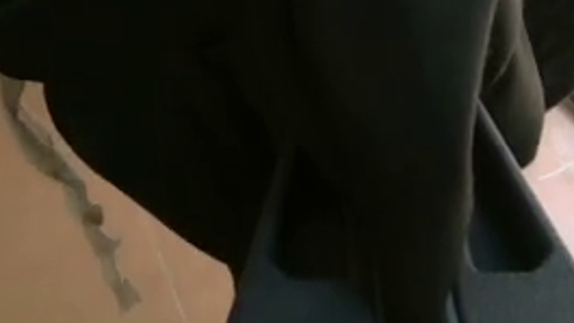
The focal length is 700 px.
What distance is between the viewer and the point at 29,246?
146.9 cm

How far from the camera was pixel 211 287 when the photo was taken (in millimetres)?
1357

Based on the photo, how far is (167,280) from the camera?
1378 millimetres

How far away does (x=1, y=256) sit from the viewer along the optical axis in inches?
57.34

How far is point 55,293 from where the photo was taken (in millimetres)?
1394
